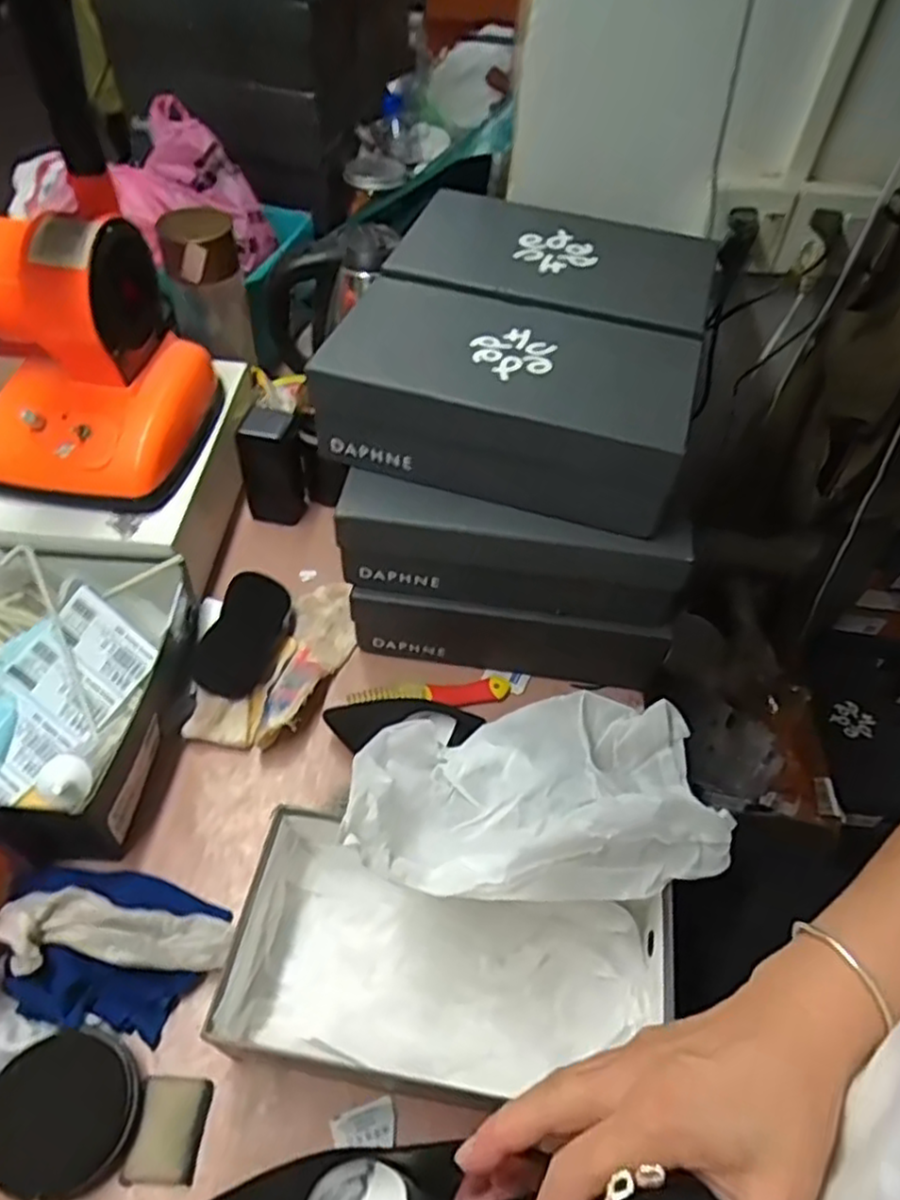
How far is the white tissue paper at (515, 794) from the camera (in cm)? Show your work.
Edge pixels: (342, 819), (734, 819)
Physical size ≈ 28.6 cm
Size in the image = 734 − 342 = 392 px
Focal length ≈ 730 px
Depth = focal length × physical size ÷ size in the image = 730 × 28.6 ÷ 392 = 53.3 cm
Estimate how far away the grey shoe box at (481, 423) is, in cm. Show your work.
Edge pixels: (307, 368), (685, 445)
Physical size ≈ 33.0 cm
Size in the image = √((685 − 307)² + (445 − 368)²) = 386 px
Depth = focal length × physical size ÷ size in the image = 730 × 33.0 ÷ 386 = 62.4 cm
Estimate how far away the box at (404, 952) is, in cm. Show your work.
Edge pixels: (239, 919), (662, 1018)
Physical size ≈ 31.6 cm
Size in the image = √((662 − 239)² + (1018 − 919)²) = 434 px
Depth = focal length × physical size ÷ size in the image = 730 × 31.6 ÷ 434 = 53.2 cm
